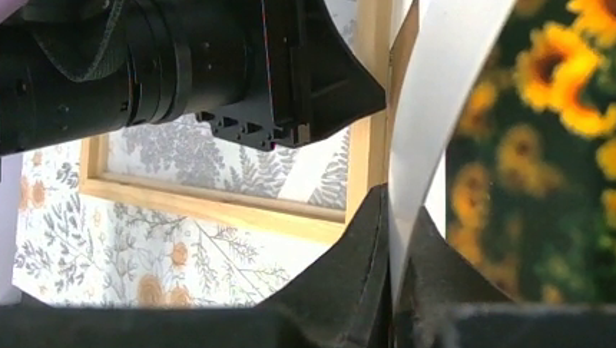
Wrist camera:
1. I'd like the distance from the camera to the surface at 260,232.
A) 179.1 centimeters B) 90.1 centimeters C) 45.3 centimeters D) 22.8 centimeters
C) 45.3 centimeters
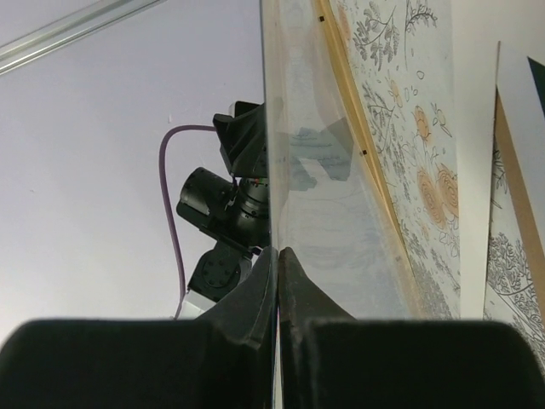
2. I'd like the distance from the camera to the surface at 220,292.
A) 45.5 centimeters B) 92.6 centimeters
A) 45.5 centimeters
